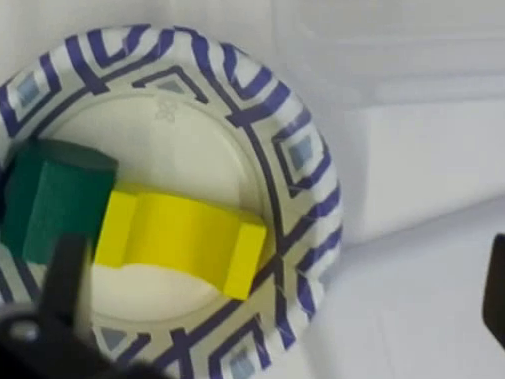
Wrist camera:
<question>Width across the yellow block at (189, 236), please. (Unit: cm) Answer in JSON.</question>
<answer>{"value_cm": 2.9}</answer>
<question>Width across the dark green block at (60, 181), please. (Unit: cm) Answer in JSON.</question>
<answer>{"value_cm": 3.9}</answer>
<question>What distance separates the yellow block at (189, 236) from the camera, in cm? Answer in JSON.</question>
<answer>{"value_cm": 28.5}</answer>
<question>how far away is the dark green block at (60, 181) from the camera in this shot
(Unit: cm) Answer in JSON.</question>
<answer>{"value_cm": 27.0}</answer>
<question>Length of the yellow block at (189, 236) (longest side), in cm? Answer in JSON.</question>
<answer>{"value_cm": 6.1}</answer>
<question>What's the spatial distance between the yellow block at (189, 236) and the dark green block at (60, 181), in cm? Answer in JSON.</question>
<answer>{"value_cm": 5.5}</answer>
